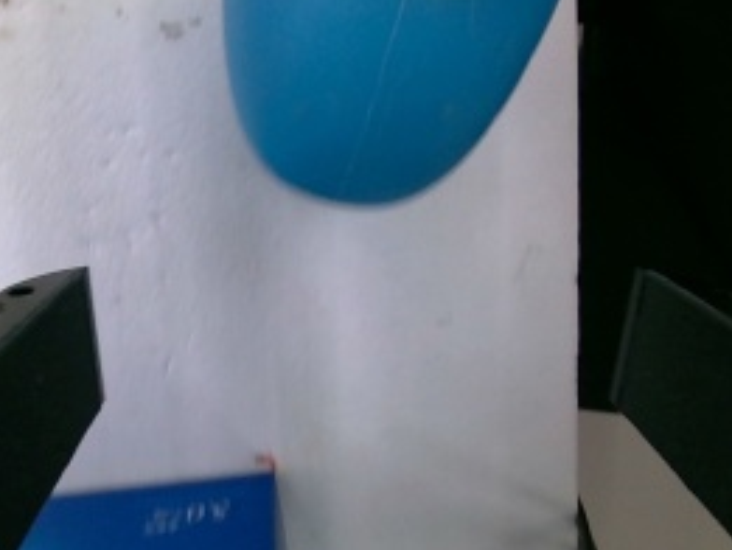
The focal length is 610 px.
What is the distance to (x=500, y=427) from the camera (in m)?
0.287

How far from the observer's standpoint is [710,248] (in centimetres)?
36.0

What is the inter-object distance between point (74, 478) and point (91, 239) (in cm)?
10.8

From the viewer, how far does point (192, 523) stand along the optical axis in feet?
0.762

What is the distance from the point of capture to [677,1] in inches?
13.45

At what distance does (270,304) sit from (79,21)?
13.5 cm

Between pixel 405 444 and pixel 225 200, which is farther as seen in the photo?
pixel 405 444

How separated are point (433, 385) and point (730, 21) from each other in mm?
247

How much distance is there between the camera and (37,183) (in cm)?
23.5

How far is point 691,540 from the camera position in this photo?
1109mm

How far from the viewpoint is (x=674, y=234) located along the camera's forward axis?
0.361m

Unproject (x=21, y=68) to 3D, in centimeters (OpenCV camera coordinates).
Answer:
(-13.5, -8.1, 22.7)

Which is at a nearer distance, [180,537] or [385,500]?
[180,537]

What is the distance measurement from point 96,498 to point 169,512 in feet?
0.131

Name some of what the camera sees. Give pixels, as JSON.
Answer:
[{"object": "bottle", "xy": [382, 65]}]

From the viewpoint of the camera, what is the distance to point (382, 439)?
0.914ft

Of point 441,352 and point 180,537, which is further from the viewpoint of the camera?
point 441,352

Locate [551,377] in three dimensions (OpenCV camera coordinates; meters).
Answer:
(0.083, 0.047, 0.286)
